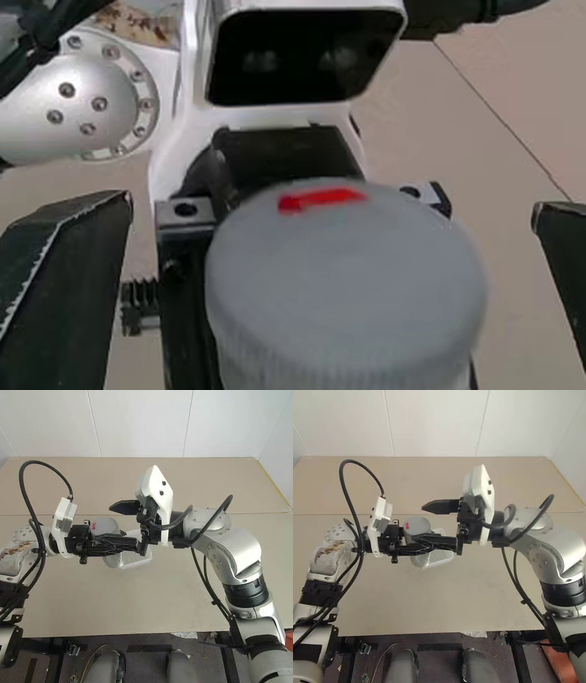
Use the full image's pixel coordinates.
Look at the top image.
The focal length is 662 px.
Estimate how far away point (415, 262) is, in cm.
10.2
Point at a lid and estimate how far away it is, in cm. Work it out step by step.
Location: (345, 282)
Opposite edges: (207, 291), (485, 291)
Apparent span = 485 - 207 = 278 px
Actual span ≈ 4.2 cm
Depth = focal length * actual span / apparent span = 662 * 4.2 / 278 = 10.0 cm
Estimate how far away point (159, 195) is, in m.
0.197
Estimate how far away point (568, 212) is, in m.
0.094
